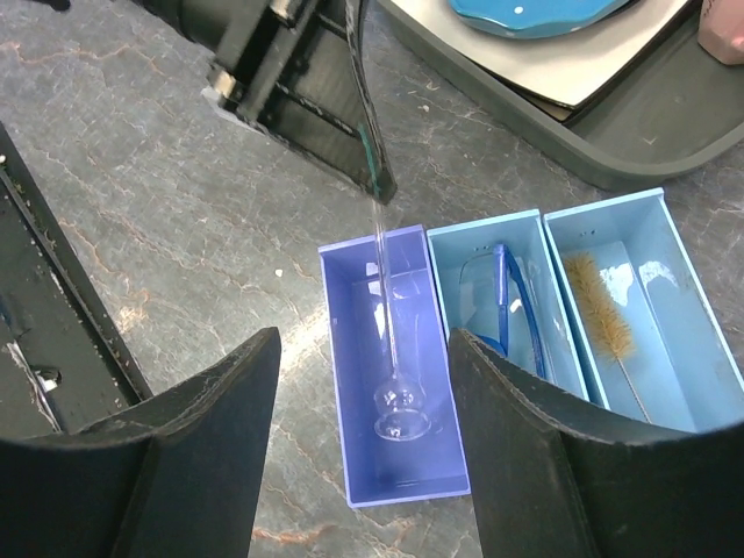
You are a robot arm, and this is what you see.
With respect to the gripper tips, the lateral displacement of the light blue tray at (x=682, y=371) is 21 centimetres to the right.
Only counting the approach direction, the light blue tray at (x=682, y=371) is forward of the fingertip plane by 7 centimetres.
